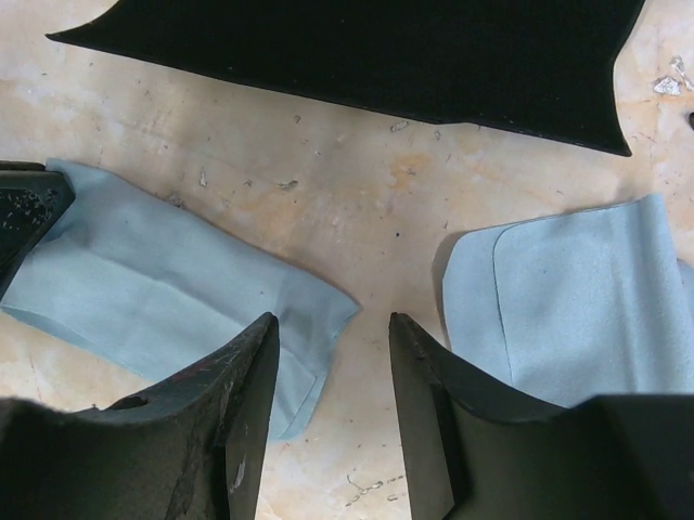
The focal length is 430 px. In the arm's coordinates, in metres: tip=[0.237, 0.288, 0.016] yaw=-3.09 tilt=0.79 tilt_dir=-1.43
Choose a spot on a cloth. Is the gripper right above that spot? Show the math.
Cloth: at (133, 281)
Spot straight below the gripper: (337, 318)
Gap right in the picture ~ -0.077 m
Gap up in the picture ~ 0.013 m
Picture right, in the arm's axes = (cos(yaw), sin(yaw)) = (cos(-3.09), sin(-3.09)) = (-0.999, -0.052)
Picture up, in the arm's axes = (-sin(yaw), cos(yaw)) = (0.052, -0.999)
Move = gap right * picture right + gap up * picture up = -0.077 * (-0.999, -0.052) + 0.013 * (0.052, -0.999) = (0.078, -0.009) m
Target = tip + move = (0.237, 0.288) + (0.078, -0.009) = (0.315, 0.279) m
Length of the move = sqrt(0.078**2 + (-0.009)**2) = 0.079 m
Lined up (within 0.02 m)? 0.079 >= 0.02, so no
